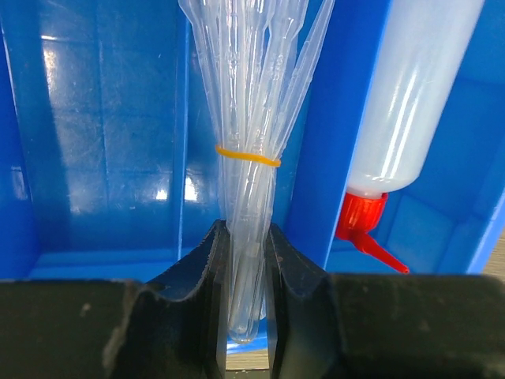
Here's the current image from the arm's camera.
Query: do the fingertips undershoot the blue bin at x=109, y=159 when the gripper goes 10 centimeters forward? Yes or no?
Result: No.
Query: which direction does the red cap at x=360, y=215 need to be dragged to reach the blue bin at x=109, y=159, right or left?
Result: Left.
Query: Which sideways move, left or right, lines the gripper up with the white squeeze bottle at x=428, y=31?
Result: Right.
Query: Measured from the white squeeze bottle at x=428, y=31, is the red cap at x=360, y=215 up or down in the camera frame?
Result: Down.
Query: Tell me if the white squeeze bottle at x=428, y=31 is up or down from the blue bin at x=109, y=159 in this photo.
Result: Up.
